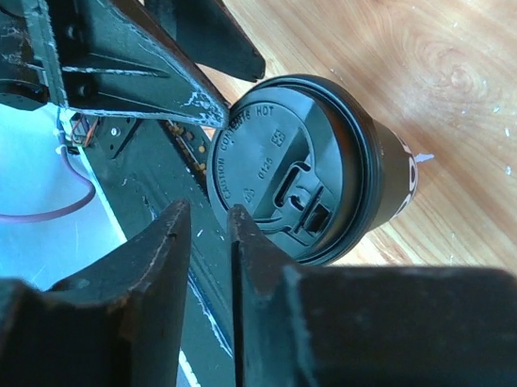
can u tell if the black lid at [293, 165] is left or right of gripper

right

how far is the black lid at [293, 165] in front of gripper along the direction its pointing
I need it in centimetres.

2.7 cm

